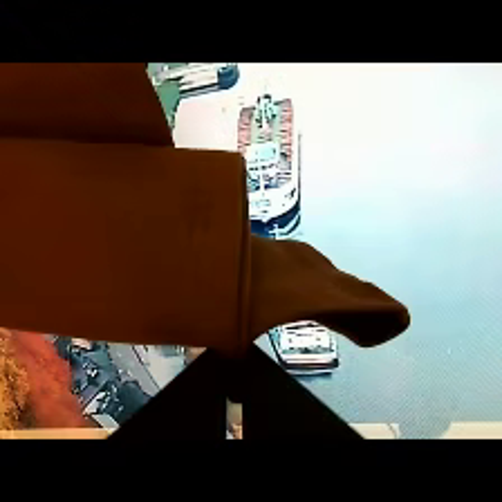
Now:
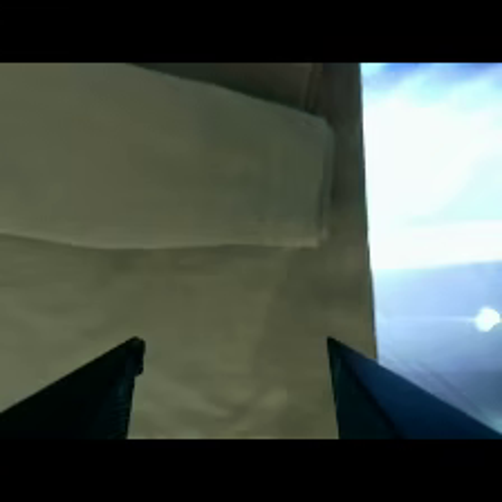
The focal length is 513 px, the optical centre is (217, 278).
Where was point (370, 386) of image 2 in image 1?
on the gripper
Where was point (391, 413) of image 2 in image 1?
on the gripper
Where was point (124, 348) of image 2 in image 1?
on the gripper
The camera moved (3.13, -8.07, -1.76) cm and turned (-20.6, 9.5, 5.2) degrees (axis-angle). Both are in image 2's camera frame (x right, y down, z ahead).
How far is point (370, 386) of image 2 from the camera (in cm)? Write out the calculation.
Same point in image 1: it moves with the camera, so can't triangulate
Estimated depth: about 12.9 cm
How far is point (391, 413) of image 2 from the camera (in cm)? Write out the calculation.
Same point in image 1: it moves with the camera, so can't triangulate
Estimated depth: about 11.7 cm
